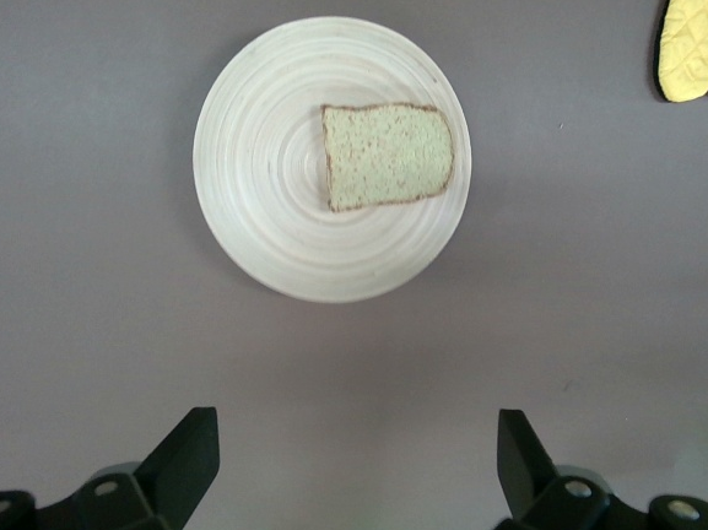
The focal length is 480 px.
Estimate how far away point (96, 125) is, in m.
0.482
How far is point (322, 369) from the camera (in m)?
0.606
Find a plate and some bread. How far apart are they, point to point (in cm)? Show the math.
Plate: pixel (259, 160), depth: about 51.6 cm
Bread: pixel (390, 153), depth: about 52.8 cm
Difference across the image: about 14.3 cm
Depth difference = 52.8 - 51.6 = 1.2 cm
Total distance = sqrt(difference across the image^2 + depth difference^2) = sqrt(14.3^2 + 1.2^2) = 14.4 cm
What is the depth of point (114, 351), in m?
0.536
